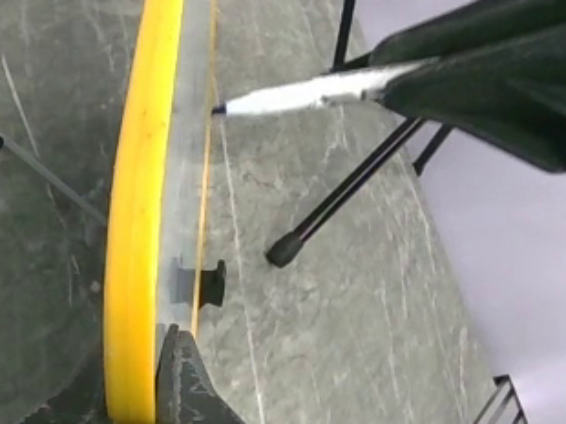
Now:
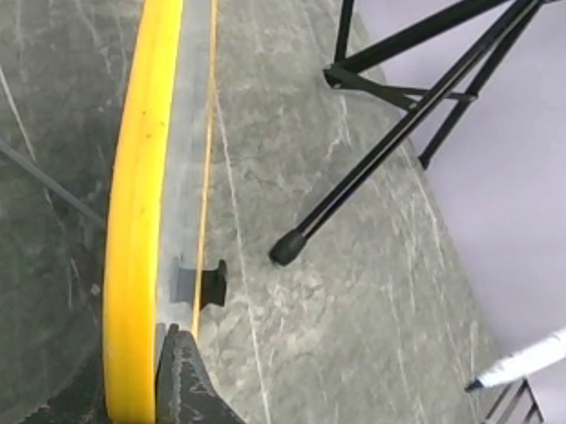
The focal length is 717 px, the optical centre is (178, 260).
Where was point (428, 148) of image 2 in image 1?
[422, 155]
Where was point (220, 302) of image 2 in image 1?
[217, 302]
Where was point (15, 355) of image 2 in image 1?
[15, 350]
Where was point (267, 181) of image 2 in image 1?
[265, 183]
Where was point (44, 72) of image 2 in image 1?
[49, 67]
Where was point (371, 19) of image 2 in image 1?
[370, 25]
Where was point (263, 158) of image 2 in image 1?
[262, 159]
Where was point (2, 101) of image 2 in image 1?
[7, 96]
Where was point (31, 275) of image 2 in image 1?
[33, 270]
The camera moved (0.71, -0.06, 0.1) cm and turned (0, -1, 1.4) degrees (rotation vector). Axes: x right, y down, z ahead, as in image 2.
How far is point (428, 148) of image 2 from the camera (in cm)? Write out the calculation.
Match in image 1: (422, 155)
Lens distortion: small
Without the rotation = (422, 155) rotated by (0, 1, -1.4) degrees = (433, 148)
Disparity in x = 433 - 428 = 5 px, too small to triangulate
Estimated depth ≈ 85.3 cm
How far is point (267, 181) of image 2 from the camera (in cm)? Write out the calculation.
Match in image 1: (265, 183)
Lens distortion: small
Without the rotation = (265, 183) rotated by (0, 1, -1.4) degrees = (276, 181)
Disparity in x = 276 - 267 = 9 px, too small to triangulate
Estimated depth ≈ 56.8 cm
